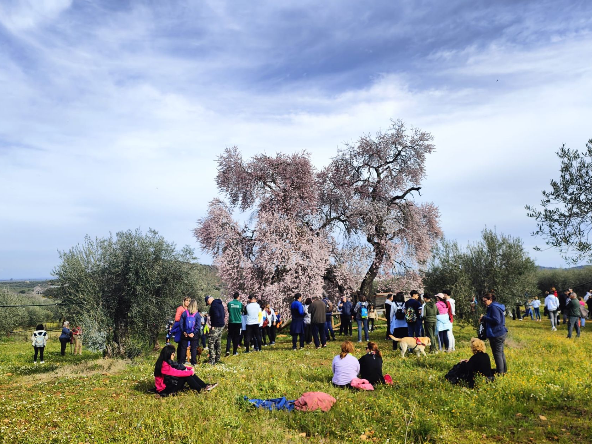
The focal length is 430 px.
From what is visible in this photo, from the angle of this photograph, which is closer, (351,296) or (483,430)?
(483,430)

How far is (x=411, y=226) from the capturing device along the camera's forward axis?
26966 millimetres

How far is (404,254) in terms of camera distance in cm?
2630

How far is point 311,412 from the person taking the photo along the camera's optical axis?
813 cm

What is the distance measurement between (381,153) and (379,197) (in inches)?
110

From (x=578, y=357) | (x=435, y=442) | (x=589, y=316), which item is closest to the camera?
(x=435, y=442)

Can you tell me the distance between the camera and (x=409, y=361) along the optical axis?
1281cm

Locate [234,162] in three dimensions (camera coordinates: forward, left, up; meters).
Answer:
(25.99, 3.75, 3.66)

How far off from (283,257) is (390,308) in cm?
849

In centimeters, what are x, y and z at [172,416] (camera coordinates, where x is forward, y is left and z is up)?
(800, 230, -362)

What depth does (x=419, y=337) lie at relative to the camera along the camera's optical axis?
1406 cm

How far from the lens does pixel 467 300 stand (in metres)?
21.6

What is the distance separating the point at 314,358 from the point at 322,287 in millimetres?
10136

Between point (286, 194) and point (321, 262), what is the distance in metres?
4.63

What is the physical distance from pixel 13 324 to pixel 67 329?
5289mm

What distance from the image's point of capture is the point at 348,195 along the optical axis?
86.6 feet

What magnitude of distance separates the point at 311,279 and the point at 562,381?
49.0 feet

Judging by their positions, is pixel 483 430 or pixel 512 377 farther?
pixel 512 377

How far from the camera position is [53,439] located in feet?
24.1

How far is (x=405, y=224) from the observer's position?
27.0 metres

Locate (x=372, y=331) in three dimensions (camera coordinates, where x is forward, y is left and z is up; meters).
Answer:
(23.64, -4.20, -5.99)

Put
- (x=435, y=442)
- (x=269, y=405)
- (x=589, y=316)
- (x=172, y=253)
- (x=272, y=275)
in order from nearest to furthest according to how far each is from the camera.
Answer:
(x=435, y=442)
(x=269, y=405)
(x=172, y=253)
(x=272, y=275)
(x=589, y=316)
